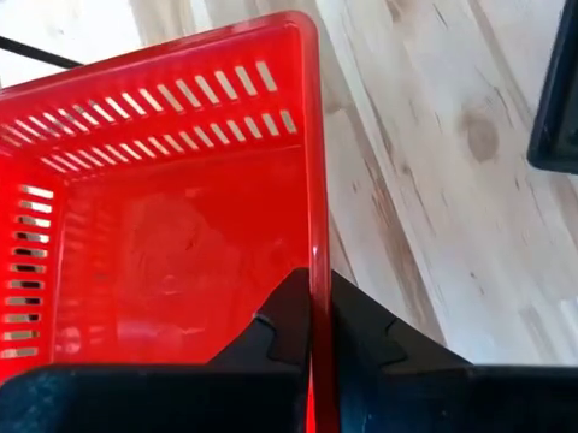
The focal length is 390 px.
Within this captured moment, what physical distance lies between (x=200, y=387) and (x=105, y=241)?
0.18 m

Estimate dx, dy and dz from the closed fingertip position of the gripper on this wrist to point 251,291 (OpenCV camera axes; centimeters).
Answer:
(-2.5, 1.2, 5.6)

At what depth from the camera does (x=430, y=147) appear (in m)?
0.26

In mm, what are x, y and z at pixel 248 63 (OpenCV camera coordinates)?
(-14, -55, 139)

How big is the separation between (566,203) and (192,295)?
21.9cm

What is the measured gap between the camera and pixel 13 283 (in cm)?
18.7

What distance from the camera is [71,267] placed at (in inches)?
7.93

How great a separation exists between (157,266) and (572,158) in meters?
0.24

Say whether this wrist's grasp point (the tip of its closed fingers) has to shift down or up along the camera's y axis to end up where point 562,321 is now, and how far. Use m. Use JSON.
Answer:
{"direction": "down", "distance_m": 0.043}

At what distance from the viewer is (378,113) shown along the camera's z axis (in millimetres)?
277

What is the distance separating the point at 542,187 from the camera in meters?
0.23

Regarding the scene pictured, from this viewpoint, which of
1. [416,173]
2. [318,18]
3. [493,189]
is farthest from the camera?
[318,18]

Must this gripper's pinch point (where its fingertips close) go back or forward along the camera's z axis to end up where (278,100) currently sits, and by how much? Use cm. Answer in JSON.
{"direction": "forward", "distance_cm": 4.6}

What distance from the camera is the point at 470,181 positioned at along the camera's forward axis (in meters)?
0.25

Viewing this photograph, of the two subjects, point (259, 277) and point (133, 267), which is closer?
point (259, 277)

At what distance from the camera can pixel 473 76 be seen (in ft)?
0.82

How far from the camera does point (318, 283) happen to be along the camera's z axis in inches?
3.60

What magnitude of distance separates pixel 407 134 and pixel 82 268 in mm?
217

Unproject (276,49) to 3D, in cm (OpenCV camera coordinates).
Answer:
(-0.4, -5.7, 13.3)

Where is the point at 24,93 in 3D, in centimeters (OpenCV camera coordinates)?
(-10.3, -4.8, 15.0)

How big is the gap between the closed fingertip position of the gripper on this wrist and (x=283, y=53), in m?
0.08

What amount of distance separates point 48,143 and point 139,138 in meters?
0.04

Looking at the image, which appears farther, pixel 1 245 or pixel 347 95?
pixel 347 95

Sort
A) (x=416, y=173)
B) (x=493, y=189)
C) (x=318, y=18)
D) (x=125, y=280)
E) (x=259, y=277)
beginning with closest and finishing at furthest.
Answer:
(x=259, y=277) → (x=125, y=280) → (x=493, y=189) → (x=416, y=173) → (x=318, y=18)

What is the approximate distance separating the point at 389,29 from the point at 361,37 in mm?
20

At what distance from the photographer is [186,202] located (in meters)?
0.19
